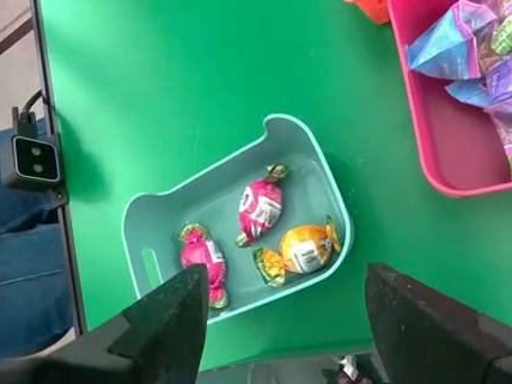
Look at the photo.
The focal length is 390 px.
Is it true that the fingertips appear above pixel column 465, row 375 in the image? Yes.
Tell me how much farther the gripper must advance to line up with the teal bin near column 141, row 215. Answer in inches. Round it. That'd be 7 in.
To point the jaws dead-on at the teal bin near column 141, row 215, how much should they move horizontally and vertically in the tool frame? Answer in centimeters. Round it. Move the gripper 9 cm left and 5 cm down.
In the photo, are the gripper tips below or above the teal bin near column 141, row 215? The gripper tips appear below the teal bin near column 141, row 215 in the photo.
